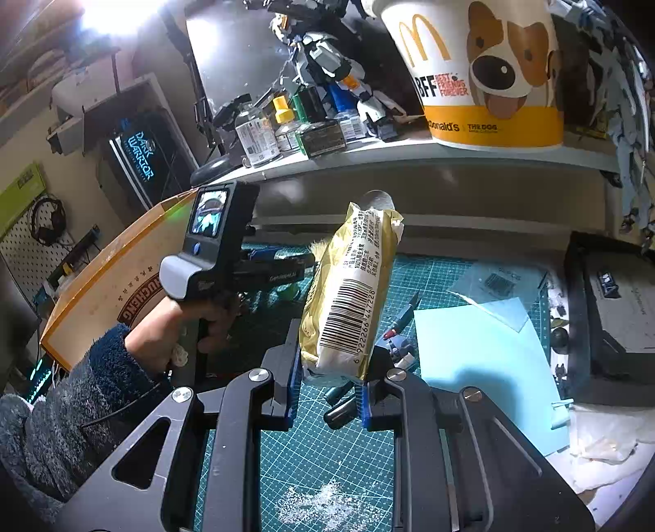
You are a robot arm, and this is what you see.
The point at [166, 255] from the point at [308, 467], distance? Answer in cm. Return JSON. Answer: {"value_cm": 30.5}
I want to know how far the point at [321, 152] is from the camera. Answer in cm. Return JSON. Answer: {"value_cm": 24.7}
How far is the point at [247, 324] to the point at [476, 330]? Answer in cm. Return JSON. Answer: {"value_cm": 25.4}
I'd like the distance from the camera to the point at [116, 173]. Answer in cm. Return JSON. Answer: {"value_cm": 44.3}
camera to the point at [308, 467] distance pls
Answer in cm. Return JSON. Answer: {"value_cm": 14.8}
Please compare the point at [133, 120] and the point at [476, 330] and say which is nearer to the camera. Return JSON. Answer: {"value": "point at [476, 330]"}
What depth does the camera see the point at [166, 255] at? Answer in cm. Return JSON. Answer: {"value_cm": 29.8}
How far into the scene is the point at [247, 324], counting from the camera? Answer in cm. Return JSON. Answer: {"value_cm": 29.7}
